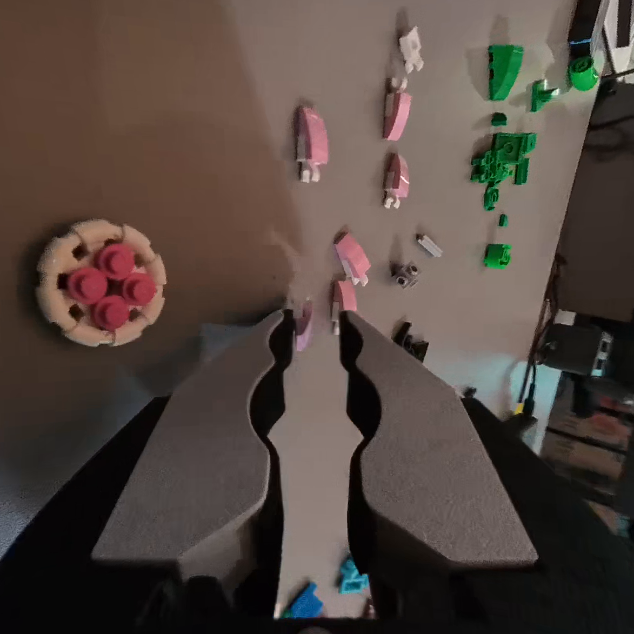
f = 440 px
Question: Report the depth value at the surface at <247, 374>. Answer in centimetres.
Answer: 10.2cm

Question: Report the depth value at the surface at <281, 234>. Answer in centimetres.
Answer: 14.9cm

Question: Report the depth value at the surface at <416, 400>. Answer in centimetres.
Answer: 9.4cm

